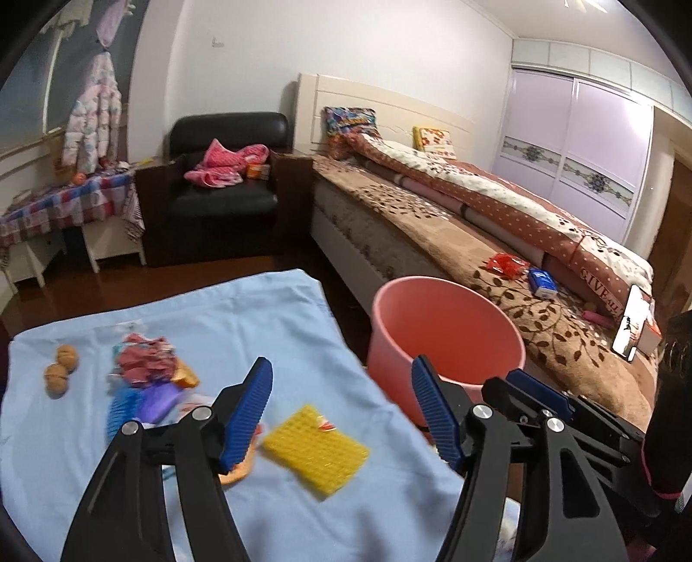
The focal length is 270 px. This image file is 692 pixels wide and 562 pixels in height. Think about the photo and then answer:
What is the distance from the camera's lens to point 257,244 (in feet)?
4.42

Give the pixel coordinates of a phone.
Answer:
(632, 324)

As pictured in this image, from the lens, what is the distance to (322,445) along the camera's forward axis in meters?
0.20

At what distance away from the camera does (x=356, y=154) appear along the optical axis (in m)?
1.46

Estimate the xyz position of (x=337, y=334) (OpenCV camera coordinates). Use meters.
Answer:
(-0.008, 0.051, 0.335)

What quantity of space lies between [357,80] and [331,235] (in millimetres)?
1399

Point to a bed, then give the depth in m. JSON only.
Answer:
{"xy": [498, 242], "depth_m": 0.673}

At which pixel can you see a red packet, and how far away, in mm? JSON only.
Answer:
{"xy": [506, 264], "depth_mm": 511}

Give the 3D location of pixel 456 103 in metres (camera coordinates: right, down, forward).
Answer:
(1.062, -1.809, 1.890)

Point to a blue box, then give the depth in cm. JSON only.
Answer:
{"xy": [543, 283], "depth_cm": 45.1}

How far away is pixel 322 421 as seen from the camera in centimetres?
22.2

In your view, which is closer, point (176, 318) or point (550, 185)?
point (176, 318)

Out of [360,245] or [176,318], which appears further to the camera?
[360,245]

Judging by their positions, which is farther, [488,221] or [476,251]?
[488,221]

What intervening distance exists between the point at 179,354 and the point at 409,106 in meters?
2.30

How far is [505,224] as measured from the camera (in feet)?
2.11

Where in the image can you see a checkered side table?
[65, 208]

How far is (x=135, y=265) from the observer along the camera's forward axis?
1170mm

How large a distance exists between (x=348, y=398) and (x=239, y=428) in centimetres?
19.4

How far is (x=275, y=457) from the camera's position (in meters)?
0.20

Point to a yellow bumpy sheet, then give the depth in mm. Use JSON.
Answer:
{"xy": [316, 450], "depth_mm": 198}

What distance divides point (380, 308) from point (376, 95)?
1975 mm

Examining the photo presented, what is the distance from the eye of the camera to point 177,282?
1130 mm
